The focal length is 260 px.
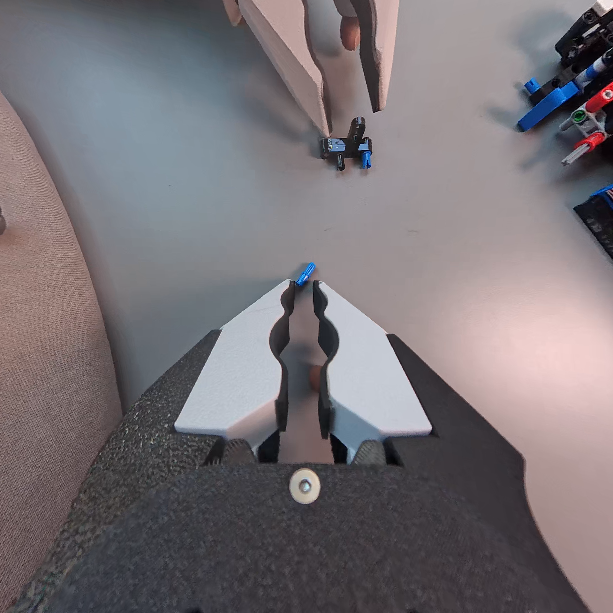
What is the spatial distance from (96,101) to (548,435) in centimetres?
33.9

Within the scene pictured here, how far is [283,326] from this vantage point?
4.05 inches

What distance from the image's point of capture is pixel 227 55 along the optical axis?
0.160 meters

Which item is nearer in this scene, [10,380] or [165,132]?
[10,380]

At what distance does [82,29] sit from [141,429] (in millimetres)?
242

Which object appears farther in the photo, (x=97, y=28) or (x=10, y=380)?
(x=97, y=28)

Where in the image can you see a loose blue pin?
[305, 273]

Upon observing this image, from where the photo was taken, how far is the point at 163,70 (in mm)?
158

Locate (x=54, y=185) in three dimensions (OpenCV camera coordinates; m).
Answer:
(-0.142, -0.068, 0.144)

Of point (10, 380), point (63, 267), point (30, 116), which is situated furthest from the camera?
point (30, 116)

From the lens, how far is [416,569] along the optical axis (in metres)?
0.040

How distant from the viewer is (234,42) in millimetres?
160

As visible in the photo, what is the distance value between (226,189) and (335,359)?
129 mm

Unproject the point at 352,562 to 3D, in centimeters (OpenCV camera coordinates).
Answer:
(0.7, 4.1, 4.1)

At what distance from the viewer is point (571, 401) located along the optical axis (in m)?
0.155

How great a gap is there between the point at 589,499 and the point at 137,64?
37.8cm

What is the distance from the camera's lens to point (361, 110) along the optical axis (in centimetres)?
16.1

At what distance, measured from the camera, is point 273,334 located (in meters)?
0.095
